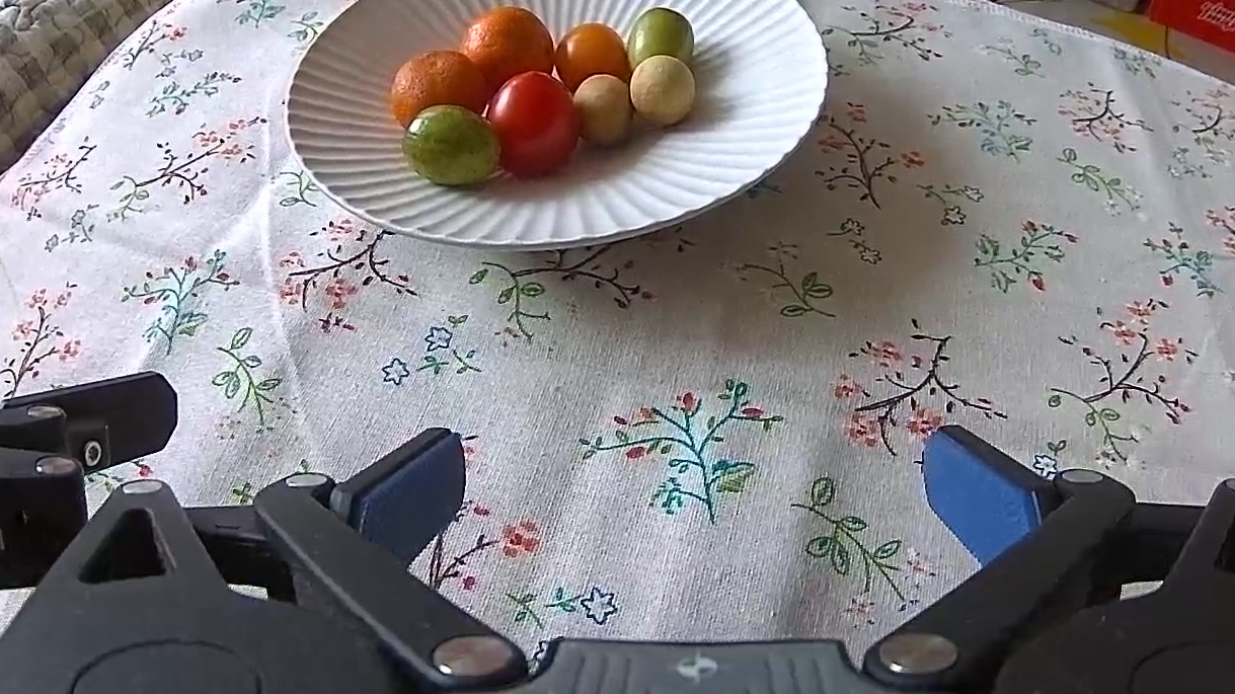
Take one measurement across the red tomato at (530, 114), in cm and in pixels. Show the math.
Actual size ≈ 3.6 cm
Endpoints: (519, 76), (549, 174)
Size in pixels = √((549 - 519)² + (174 - 76)²) = 102 px
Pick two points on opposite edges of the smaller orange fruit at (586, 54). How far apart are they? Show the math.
Actual size ≈ 2.8 cm
Endpoints: (555, 59), (625, 48)
Size in pixels = √((625 - 555)² + (59 - 48)²) = 71 px
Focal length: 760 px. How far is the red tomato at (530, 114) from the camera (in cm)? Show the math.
Depth = focal length · actual size / size in pixels = 760 · 3.6 / 102 = 26.8 cm
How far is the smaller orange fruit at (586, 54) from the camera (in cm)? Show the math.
Depth = focal length · actual size / size in pixels = 760 · 2.8 / 71 = 30.0 cm
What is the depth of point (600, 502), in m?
0.20
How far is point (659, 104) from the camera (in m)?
0.27
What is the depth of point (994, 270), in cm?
26.4
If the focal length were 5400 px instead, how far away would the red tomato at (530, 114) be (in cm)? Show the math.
Depth = focal length · actual size / size in pixels = 5400 · 3.6 / 102 = 190.6 cm
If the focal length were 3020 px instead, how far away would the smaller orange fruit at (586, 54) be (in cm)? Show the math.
Depth = focal length · actual size / size in pixels = 3020 · 2.8 / 71 = 119.1 cm
